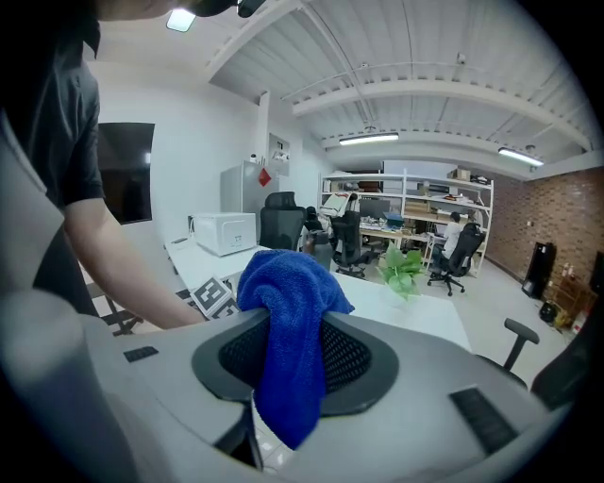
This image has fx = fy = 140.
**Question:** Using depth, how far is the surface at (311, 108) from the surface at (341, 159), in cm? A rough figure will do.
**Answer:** ~186 centimeters

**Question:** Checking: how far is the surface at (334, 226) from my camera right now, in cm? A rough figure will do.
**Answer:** ~179 centimeters

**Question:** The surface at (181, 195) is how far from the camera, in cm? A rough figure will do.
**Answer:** ~120 centimeters

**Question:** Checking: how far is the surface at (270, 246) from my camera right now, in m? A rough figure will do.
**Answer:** ~1.40 meters

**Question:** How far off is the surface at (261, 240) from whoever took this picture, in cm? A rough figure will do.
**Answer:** ~143 centimeters

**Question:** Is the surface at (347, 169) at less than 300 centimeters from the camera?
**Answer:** no

